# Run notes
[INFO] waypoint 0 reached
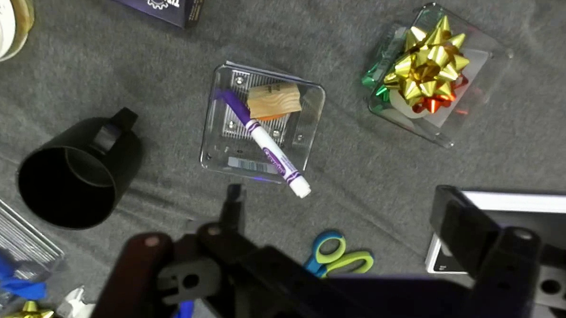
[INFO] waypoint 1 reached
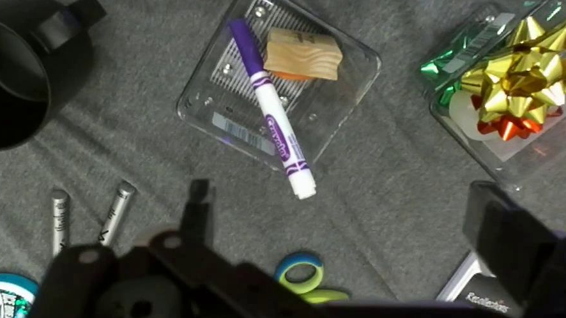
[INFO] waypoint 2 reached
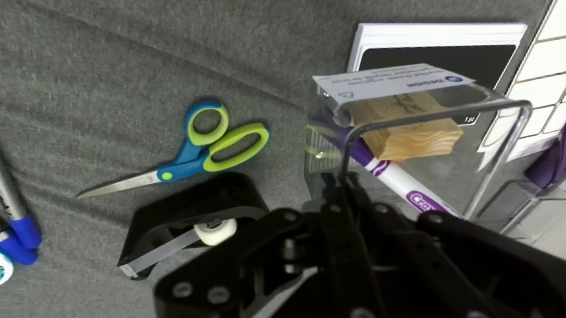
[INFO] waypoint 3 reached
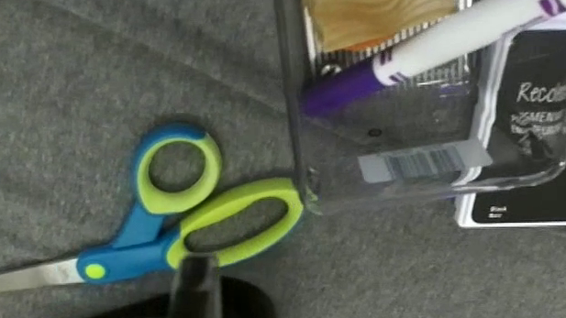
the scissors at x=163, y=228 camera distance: 357 mm.
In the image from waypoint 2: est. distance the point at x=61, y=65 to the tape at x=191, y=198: 174 mm.
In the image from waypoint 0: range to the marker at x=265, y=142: 348 mm.
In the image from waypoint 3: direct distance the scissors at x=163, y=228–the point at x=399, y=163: 129 mm.
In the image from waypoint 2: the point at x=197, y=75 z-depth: 296 mm.
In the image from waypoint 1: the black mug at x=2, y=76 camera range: 341 mm.
